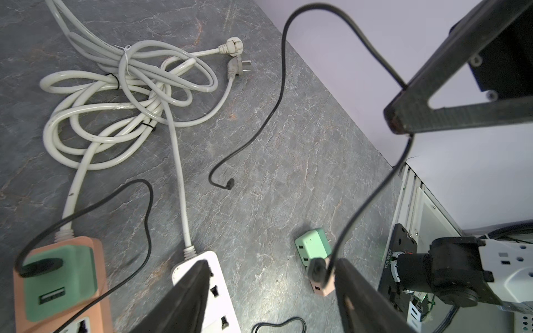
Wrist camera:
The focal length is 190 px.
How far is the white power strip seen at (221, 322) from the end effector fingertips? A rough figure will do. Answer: 6 inches.
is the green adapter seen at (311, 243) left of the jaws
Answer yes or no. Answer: No.
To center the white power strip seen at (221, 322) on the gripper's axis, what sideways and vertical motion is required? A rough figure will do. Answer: Left 2 inches and down 6 inches.
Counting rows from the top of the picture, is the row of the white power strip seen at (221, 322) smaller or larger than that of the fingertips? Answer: Larger.
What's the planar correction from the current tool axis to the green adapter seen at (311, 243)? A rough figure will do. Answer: Right 3 inches and down 6 inches.
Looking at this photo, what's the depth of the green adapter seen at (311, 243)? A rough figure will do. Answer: 11 inches.
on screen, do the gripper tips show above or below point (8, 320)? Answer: Above.
